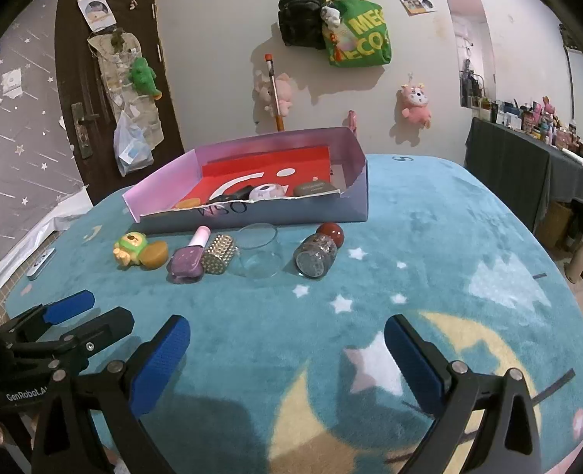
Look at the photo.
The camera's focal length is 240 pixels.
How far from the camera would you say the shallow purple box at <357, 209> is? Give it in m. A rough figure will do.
~0.24 m

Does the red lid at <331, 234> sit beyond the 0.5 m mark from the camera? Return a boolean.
false

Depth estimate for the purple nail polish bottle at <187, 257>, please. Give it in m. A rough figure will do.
~0.21 m

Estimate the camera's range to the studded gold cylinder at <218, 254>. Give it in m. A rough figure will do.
~0.20 m

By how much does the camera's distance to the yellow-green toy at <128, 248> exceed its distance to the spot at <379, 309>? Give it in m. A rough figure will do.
~0.08 m

